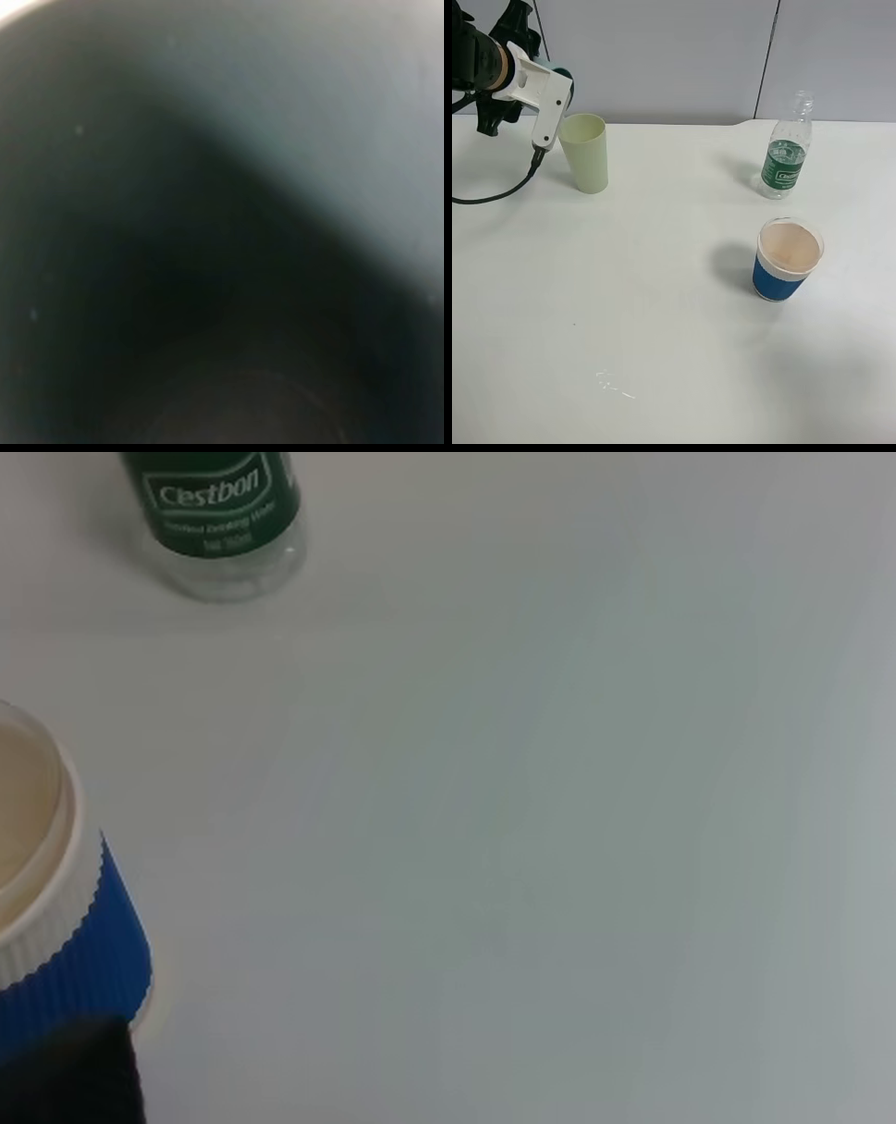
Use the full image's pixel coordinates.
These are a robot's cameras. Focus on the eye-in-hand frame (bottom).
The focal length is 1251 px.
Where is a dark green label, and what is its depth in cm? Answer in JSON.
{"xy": [215, 488], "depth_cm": 42.1}
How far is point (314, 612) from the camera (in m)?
0.45
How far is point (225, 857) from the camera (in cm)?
38.4
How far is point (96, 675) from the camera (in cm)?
42.5
